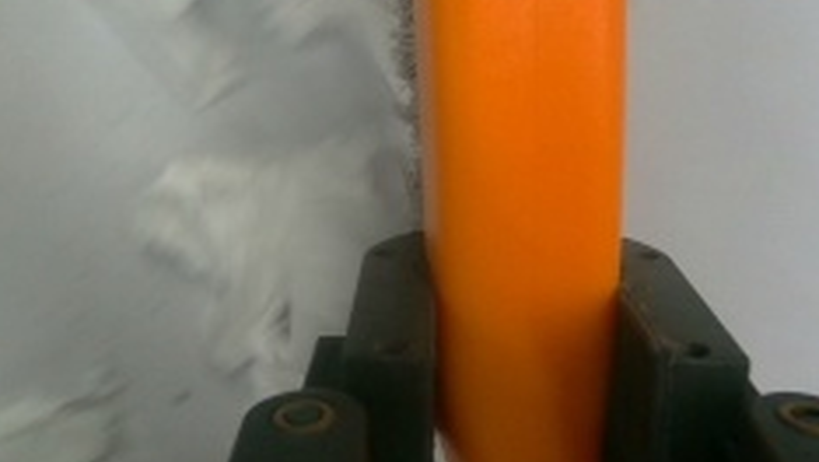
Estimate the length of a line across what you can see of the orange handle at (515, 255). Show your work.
Real size: about 2.3 cm
Endpoints: (430, 255), (622, 255)
Size in the image = 622 - 430 = 192 px
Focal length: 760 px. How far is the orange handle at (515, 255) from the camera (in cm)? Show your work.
Depth = focal length * real size / size in the image = 760 * 2.3 / 192 = 9.1 cm
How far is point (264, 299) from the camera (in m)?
0.173
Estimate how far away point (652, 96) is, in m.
0.186
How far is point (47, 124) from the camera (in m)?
0.172
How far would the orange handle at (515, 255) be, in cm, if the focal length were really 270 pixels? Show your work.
Depth = focal length * real size / size in the image = 270 * 2.3 / 192 = 3.2 cm
